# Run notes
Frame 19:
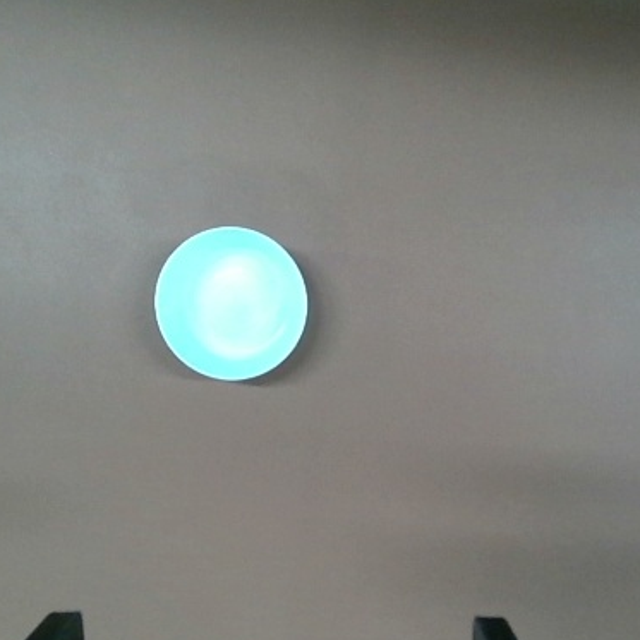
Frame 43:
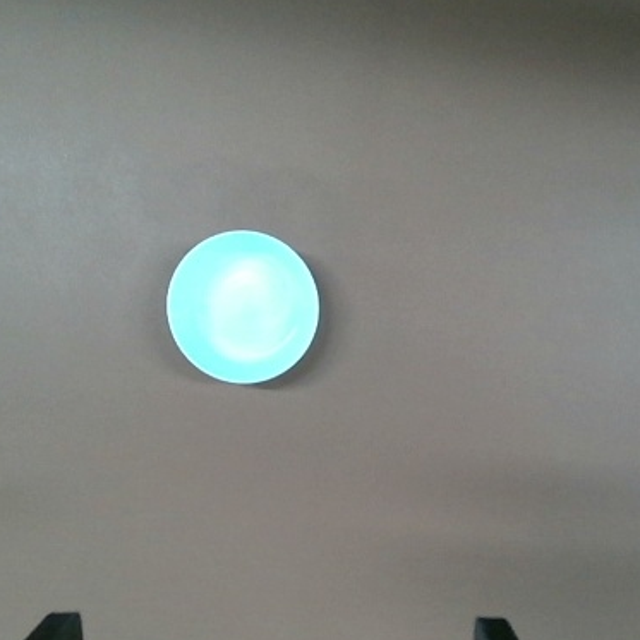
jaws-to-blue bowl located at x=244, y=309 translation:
left 5.6 cm, up 8.1 cm and forward 41.1 cm
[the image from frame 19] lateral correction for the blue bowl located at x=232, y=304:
left
